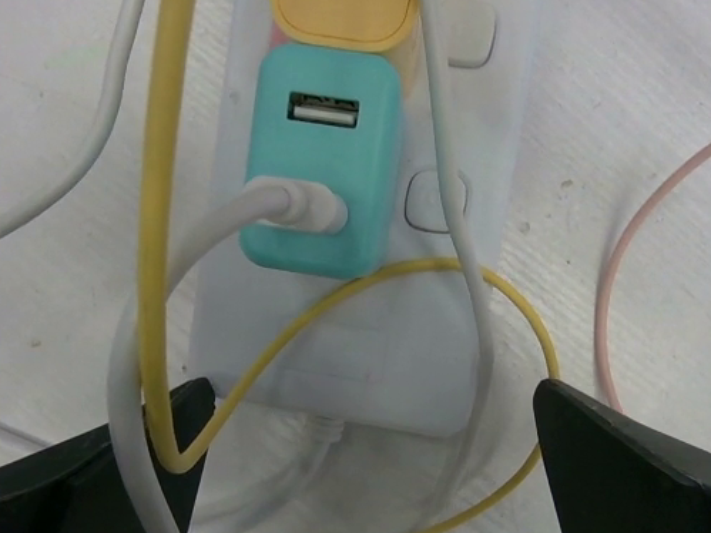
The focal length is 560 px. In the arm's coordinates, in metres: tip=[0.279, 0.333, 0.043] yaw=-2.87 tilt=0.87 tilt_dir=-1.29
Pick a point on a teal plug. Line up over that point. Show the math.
Teal plug: pixel (329, 111)
Going straight down, the gripper lands at: (373, 389)
Error right in the picture ≈ -0.009 m
Error up in the picture ≈ 0.063 m
Picture right, in the arm's axes = (cos(yaw), sin(yaw)) = (cos(-2.87), sin(-2.87)) = (-0.963, -0.268)
Picture up, in the arm's axes = (-sin(yaw), cos(yaw)) = (0.268, -0.963)
Move = error right × picture right + error up × picture up = -0.009 × (-0.963, -0.268) + 0.063 × (0.268, -0.963) = (0.026, -0.058) m
New position = tip + move = (0.279, 0.333) + (0.026, -0.058) = (0.305, 0.275) m
Length of the move = √(0.026² + (-0.058)²) = 0.064 m
Lined up before moving (within 0.02 m)? 0.064 ≥ 0.02, so no
